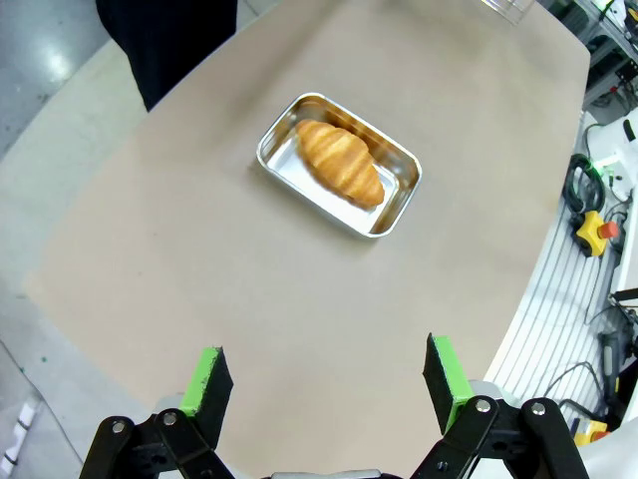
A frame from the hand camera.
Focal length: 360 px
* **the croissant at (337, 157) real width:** 7 cm.
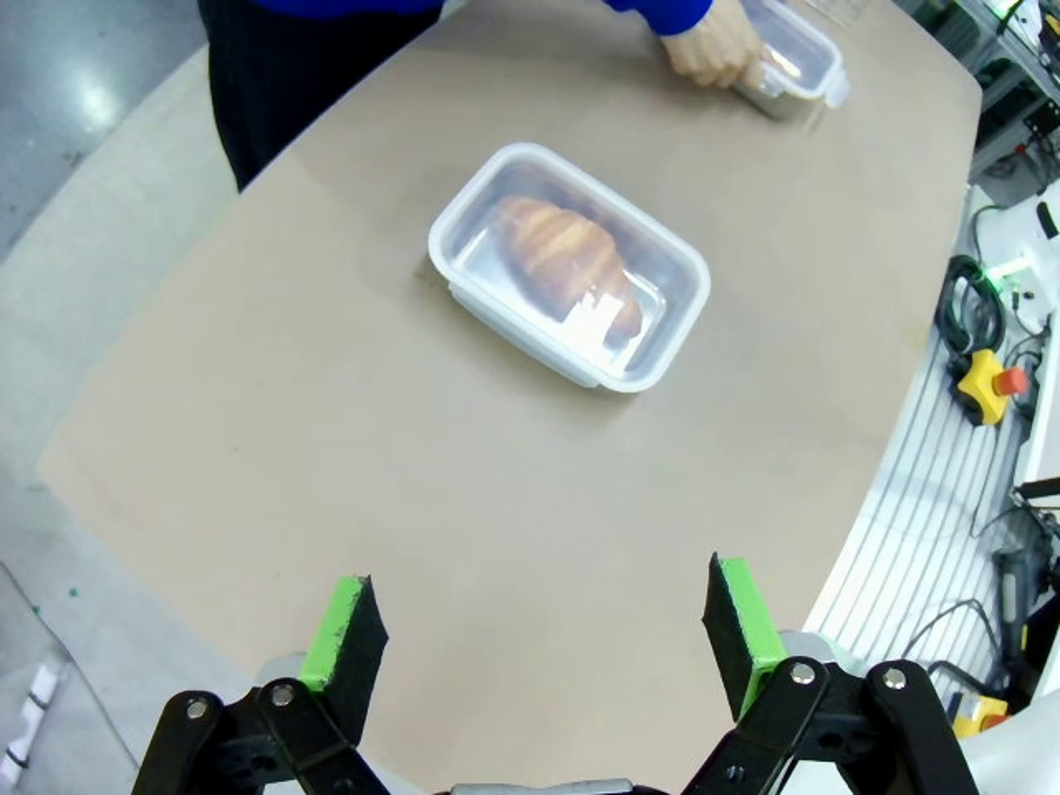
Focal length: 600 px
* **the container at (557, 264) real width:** 14 cm.
